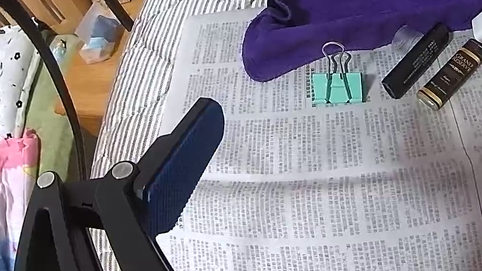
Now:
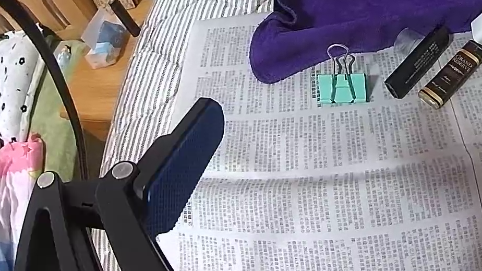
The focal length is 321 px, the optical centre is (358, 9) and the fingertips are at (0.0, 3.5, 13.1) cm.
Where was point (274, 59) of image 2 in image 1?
[267, 56]
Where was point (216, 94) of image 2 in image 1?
[208, 93]
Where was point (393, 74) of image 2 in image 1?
[391, 73]
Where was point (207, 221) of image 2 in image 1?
[198, 224]
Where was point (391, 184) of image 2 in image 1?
[388, 188]
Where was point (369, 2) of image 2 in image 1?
out of view
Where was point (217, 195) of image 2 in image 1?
[208, 197]
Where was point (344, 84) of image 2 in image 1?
[340, 83]
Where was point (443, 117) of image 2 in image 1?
[442, 119]
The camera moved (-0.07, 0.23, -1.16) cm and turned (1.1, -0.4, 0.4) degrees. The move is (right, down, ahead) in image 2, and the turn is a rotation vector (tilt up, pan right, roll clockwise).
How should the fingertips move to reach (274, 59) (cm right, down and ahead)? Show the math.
Same point in image 1: (267, 56)
Lens distortion: small
Without the rotation = (267, 56) rotated by (-1.1, 0.4, -0.4) degrees = (269, 63)
Disparity in x = 269 - 274 = -5 px, too small to triangulate
Depth ≈ 28.7 cm
Right of the camera ≈ -7.8 cm
Down from the camera ≈ 4.6 cm
Offset = (right, down, depth) - fingertips = (-7.8, 4.6, 28.7) - (0.0, 3.5, 13.1) = (-7.8, 1.1, 15.6) cm
Would closing now pinch that exact spot? no
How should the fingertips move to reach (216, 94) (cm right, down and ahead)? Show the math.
Same point in image 1: (208, 93)
Lens distortion: too large to triangulate
Depth ≈ 28.8 cm
Right of the camera ≈ -14.1 cm
Down from the camera ≈ 8.5 cm
Offset = (right, down, depth) - fingertips = (-14.1, 8.5, 28.8) - (0.0, 3.5, 13.1) = (-14.1, 5.0, 15.7) cm
Would closing now pinch that exact spot? no
